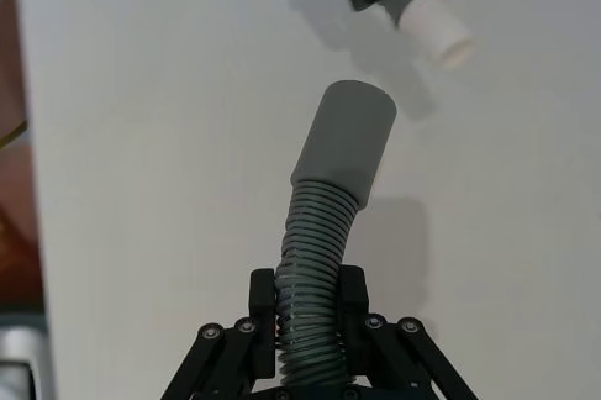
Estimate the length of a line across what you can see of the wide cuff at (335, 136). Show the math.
Actual size ≈ 2.7 cm
Edge pixels: (310, 128), (382, 153)
Size in the image = √((382 − 310)² + (153 − 128)²) = 76 px
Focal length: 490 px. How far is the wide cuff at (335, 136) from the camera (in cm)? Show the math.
Depth = focal length × actual size / size in the image = 490 × 2.7 / 76 = 17.4 cm
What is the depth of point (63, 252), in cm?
23.4
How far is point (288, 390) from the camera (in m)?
0.12
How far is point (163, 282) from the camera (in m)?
0.23
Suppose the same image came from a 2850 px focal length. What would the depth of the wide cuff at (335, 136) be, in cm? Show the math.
Depth = focal length × actual size / size in the image = 2850 × 2.7 / 76 = 101.3 cm
